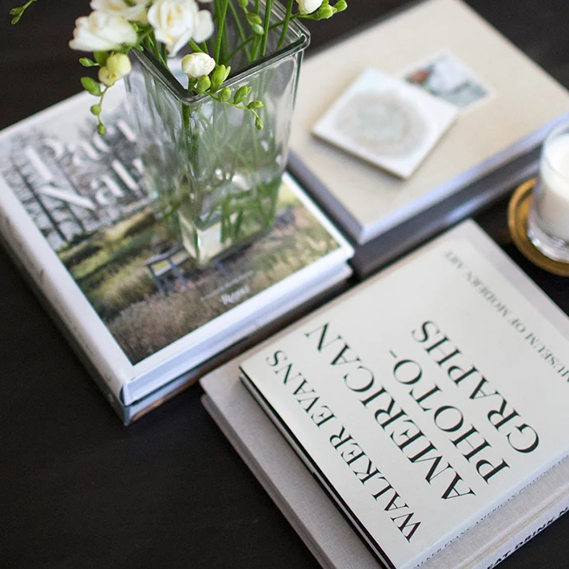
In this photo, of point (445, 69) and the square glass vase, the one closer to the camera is the square glass vase.
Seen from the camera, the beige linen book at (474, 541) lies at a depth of 4.0ft.
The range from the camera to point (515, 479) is 4.1ft.
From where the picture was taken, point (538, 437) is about 4.1ft away.
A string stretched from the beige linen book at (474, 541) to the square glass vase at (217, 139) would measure 1.2ft.
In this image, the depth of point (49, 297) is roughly 4.5ft.
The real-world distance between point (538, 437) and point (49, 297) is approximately 1.4ft.
